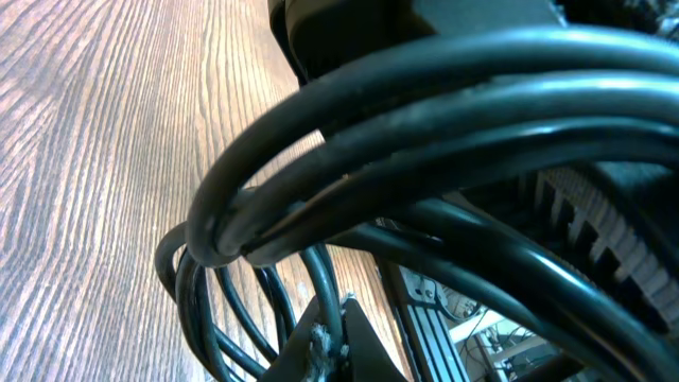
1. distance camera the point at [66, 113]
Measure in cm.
22 cm
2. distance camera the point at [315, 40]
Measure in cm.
7 cm
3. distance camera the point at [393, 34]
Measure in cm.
7 cm
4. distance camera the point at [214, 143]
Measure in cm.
31 cm
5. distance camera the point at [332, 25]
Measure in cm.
7 cm
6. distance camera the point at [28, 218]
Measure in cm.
17 cm
